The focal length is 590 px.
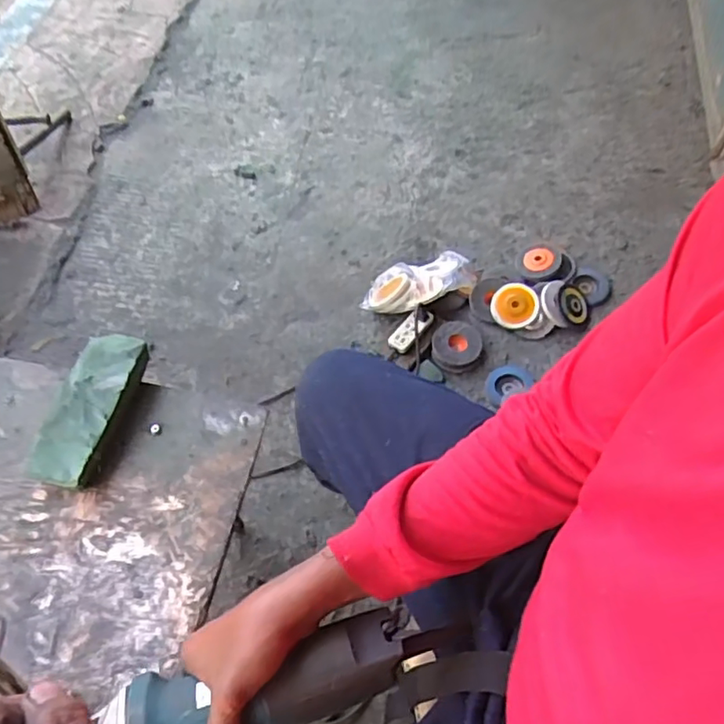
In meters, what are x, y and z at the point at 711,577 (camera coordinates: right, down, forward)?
(0.129, 0.080, 0.206)

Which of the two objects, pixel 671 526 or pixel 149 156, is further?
pixel 149 156

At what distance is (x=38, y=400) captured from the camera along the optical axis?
0.679 meters

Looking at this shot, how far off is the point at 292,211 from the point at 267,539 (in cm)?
78.8

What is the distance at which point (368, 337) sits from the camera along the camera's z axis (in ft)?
4.039

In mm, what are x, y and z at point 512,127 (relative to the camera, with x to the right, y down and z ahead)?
(394, -604, 1573)

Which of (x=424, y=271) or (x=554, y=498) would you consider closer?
(x=554, y=498)

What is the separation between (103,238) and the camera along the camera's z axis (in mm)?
1381

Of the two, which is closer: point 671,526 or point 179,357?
point 671,526

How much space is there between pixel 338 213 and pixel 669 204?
780 millimetres

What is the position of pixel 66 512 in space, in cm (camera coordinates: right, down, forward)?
(-30.5, 15.7, 61.0)

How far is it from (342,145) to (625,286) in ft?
2.553

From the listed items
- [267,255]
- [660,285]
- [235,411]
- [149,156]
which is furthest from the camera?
[149,156]

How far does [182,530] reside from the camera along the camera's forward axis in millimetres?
599

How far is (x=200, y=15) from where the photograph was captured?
183.8 cm

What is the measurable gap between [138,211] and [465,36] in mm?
1084

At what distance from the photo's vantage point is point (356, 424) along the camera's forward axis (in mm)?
572

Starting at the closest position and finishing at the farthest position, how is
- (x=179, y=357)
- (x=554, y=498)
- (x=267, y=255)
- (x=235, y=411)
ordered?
(x=554, y=498)
(x=235, y=411)
(x=179, y=357)
(x=267, y=255)

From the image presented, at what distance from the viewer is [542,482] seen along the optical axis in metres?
0.416

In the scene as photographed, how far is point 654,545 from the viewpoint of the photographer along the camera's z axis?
0.249m

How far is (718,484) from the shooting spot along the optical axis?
0.224 metres

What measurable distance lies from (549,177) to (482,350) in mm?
562

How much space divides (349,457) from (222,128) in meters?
1.287
